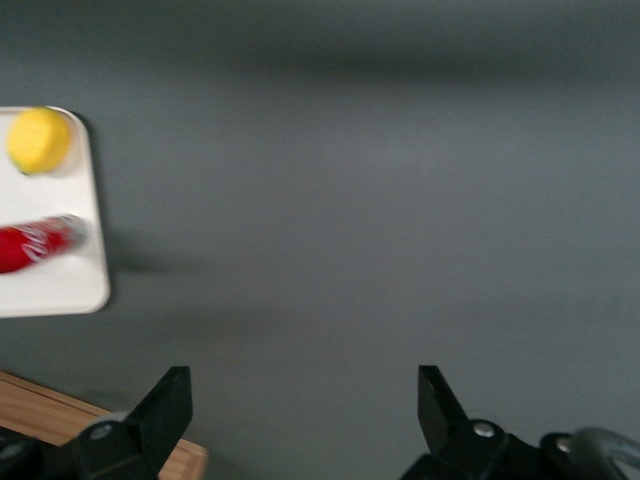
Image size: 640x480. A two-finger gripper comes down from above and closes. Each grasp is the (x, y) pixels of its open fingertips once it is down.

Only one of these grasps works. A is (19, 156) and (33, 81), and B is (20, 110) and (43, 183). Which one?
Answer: B

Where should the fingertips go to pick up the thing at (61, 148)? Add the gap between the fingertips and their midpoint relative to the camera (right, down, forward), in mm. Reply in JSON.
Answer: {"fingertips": [[34, 177], [53, 105]], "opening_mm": 90, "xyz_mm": [-340, -119, 461]}

